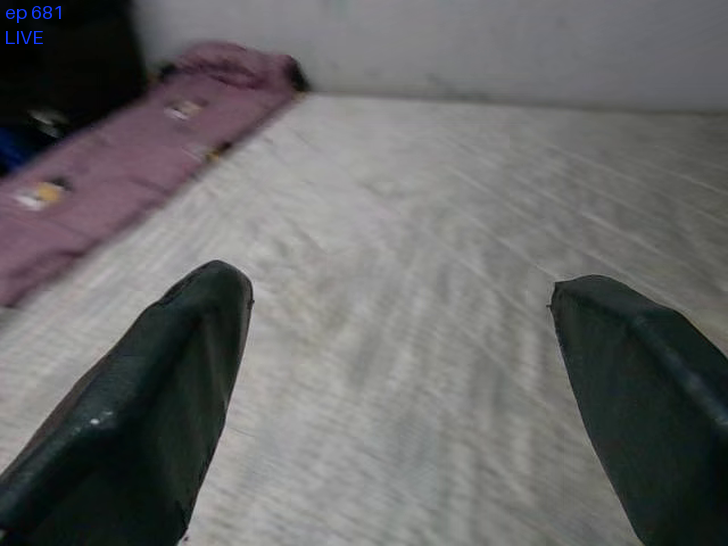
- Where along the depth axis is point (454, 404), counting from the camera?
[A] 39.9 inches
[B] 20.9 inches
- [B] 20.9 inches
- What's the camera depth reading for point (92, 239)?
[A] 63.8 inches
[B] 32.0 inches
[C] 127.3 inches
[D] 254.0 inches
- [B] 32.0 inches
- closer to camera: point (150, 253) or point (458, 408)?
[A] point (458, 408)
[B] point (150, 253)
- [A] point (458, 408)
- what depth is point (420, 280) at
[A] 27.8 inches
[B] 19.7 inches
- [A] 27.8 inches
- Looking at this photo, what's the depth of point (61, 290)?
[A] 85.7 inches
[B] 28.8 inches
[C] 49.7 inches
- [B] 28.8 inches
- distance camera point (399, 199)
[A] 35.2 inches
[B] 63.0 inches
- [A] 35.2 inches
